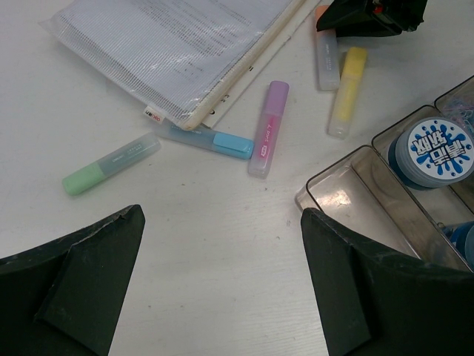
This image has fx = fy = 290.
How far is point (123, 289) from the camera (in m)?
0.13
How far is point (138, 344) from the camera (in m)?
0.30
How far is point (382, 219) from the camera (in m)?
0.32
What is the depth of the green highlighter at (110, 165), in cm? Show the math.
Physical span ~ 11.9 cm
Edge pixels: (64, 190), (158, 140)
Span in pixels = sqrt((158 - 64)**2 + (190 - 140)**2) = 106 px
Depth = focal length * physical span / span in pixels = 290 * 11.9 / 106 = 32.6 cm
